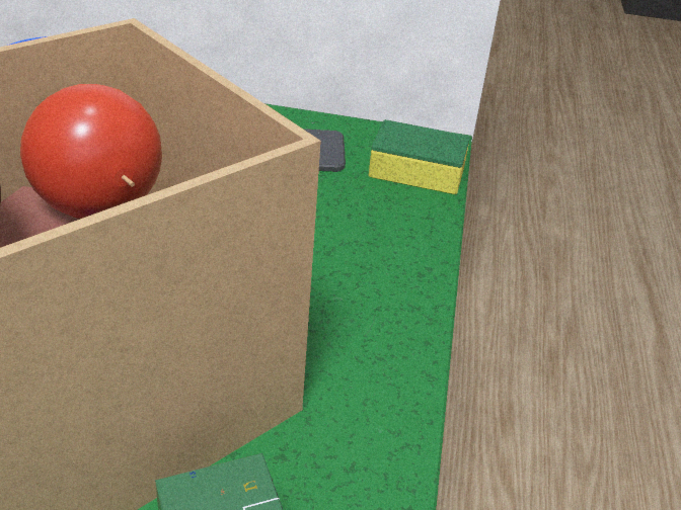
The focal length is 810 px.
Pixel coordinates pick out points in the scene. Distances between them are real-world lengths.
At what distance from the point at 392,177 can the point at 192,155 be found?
31.0 cm

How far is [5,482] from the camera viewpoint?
41.4 cm

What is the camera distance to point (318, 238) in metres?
0.737

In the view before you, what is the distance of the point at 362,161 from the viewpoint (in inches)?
33.44

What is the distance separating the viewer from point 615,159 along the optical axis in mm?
2246

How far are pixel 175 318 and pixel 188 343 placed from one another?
2.4cm

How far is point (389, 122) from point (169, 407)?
458 millimetres

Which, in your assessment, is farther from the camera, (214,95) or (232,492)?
(214,95)

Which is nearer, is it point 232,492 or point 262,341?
point 232,492

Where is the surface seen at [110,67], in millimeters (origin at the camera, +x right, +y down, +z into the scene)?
(-158, -129, 554)

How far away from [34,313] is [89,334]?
0.118ft

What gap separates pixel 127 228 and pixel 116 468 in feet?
0.537

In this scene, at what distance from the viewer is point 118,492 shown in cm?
48.1

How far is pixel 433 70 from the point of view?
3.540 feet

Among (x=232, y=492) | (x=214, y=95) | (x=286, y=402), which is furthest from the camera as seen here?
(x=286, y=402)

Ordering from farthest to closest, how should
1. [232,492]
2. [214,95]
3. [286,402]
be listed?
[286,402] → [214,95] → [232,492]

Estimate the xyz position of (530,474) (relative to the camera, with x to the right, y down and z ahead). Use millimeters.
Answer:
(322, 372, 1372)

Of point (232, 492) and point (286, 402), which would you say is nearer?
point (232, 492)

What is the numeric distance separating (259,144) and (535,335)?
50.14 inches

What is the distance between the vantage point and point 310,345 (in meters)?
0.627

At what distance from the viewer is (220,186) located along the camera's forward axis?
0.408 m

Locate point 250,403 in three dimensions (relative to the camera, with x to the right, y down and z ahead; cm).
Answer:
(-5.8, 9.6, 52.7)

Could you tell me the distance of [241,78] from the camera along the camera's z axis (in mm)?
1137
